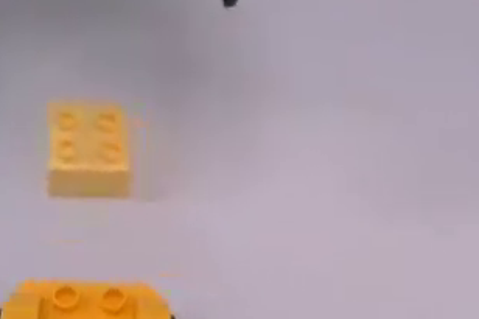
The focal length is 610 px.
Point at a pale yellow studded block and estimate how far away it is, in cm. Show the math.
Position in the image: (90, 153)
Opposite edges: (89, 105), (89, 195)
Size in pixels = 195 - 105 = 90 px
Real size ≈ 3.9 cm
Distance = focal length * real size / size in pixels = 610 * 3.9 / 90 = 26.4 cm
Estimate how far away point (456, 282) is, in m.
0.29
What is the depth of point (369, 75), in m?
0.36
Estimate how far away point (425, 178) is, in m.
0.32
